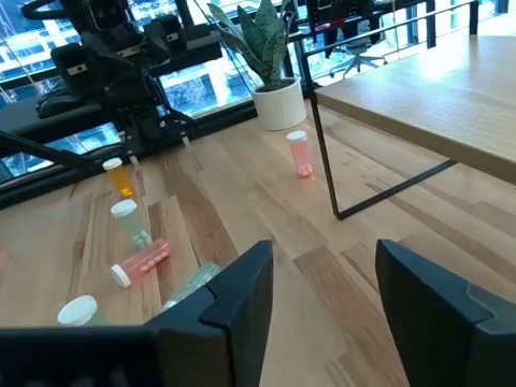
Q1. How far apart are the jaw tips and the pink bottle located at (296, 138)?
A1. 38.1 cm

Q2. With depth held fixed, what translation aligns the gripper with the white cap located at (79, 311)?
A2. left: 17.7 cm; down: 11.9 cm

Q3. How much does the wrist need to advance for the fingertips to be even with the white cap located at (79, 311)?
A3. 11.8 cm

